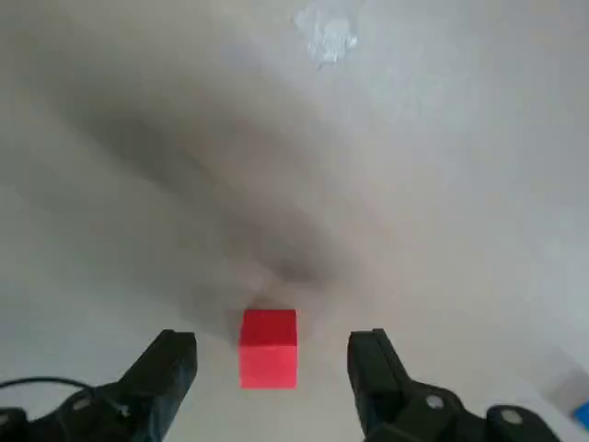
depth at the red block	0.207 metres
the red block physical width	0.033 metres
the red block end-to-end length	0.048 metres
